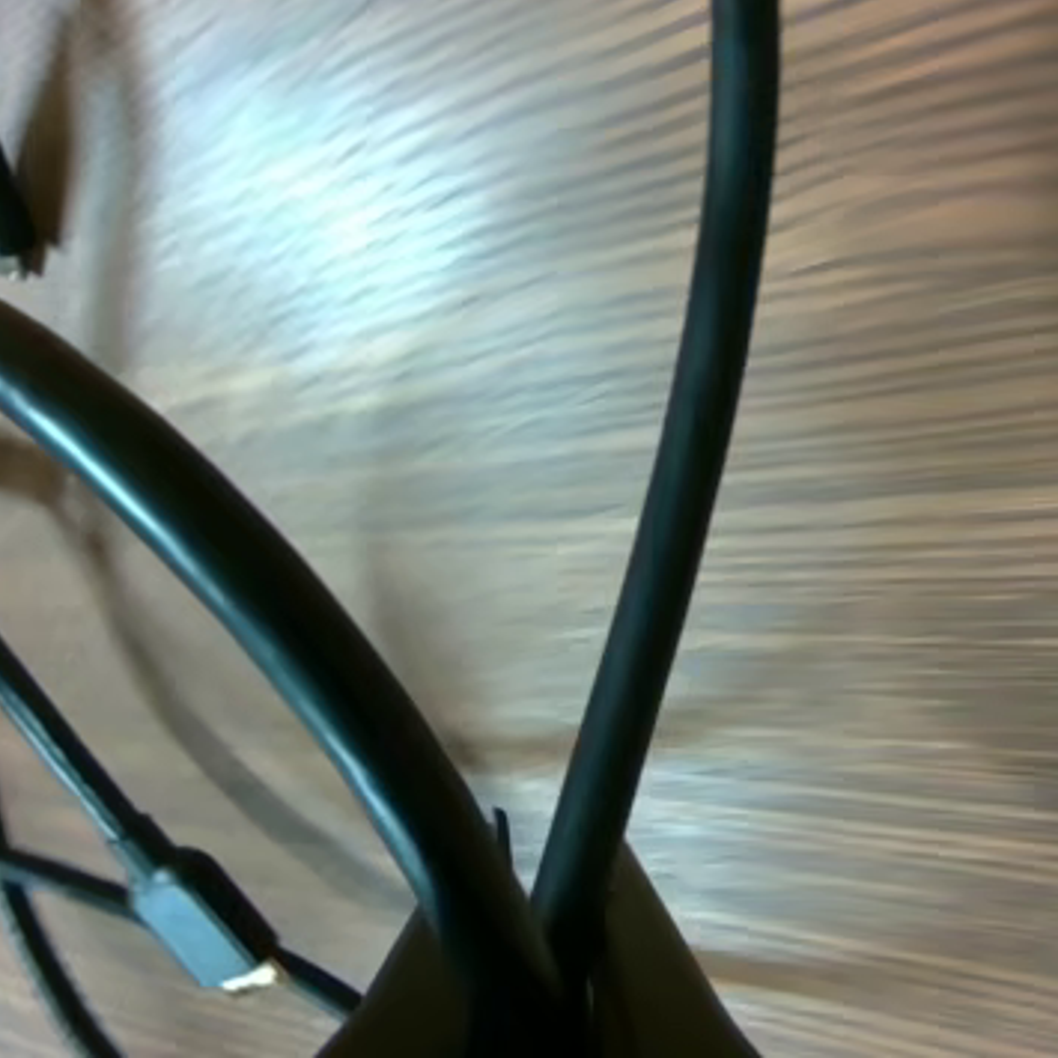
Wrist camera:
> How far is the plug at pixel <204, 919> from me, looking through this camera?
The plug at pixel <204, 919> sits about 17.3 cm away.
